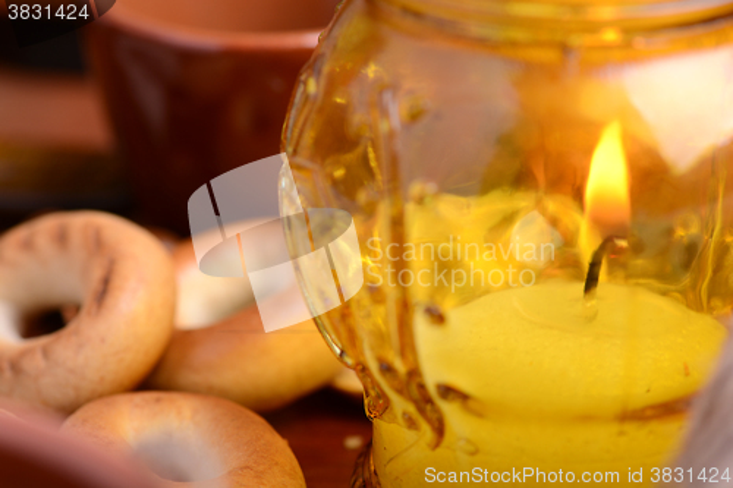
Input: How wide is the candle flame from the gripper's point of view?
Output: Looks like 0.2 inches.
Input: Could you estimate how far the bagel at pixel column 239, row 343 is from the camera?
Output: Roughly 8.8 inches.
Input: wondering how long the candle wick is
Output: around 0.4 inches
